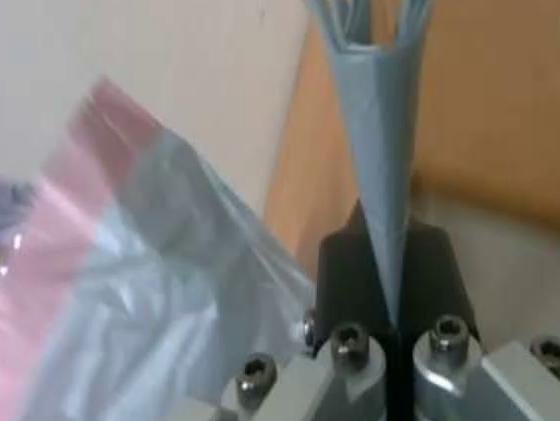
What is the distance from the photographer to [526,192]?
214 mm

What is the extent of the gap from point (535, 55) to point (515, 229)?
4.87 inches

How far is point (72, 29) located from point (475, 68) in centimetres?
43.5

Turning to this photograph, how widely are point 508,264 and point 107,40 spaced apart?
45.8 cm

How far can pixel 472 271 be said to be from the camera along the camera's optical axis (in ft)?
0.776

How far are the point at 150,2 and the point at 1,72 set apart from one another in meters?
0.182

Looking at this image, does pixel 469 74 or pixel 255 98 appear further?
pixel 255 98

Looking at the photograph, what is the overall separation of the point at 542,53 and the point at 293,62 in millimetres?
301

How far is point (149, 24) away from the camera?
0.530 metres

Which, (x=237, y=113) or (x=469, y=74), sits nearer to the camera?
(x=469, y=74)

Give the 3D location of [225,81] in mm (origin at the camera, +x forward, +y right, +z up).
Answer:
(566, -60, 112)

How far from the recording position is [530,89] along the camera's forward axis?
0.267 meters

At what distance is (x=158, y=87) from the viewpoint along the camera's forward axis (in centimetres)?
57.2

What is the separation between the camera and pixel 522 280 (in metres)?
0.237

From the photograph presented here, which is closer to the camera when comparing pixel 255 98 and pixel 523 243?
pixel 523 243

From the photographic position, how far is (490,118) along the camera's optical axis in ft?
0.788

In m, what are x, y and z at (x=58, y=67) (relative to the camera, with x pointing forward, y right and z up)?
(0.559, -0.241, 0.119)

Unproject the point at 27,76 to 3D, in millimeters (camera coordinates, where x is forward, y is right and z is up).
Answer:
(566, -276, 112)

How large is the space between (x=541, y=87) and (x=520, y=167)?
75 mm

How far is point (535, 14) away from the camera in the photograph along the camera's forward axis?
334 mm

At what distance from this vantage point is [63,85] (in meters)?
0.572
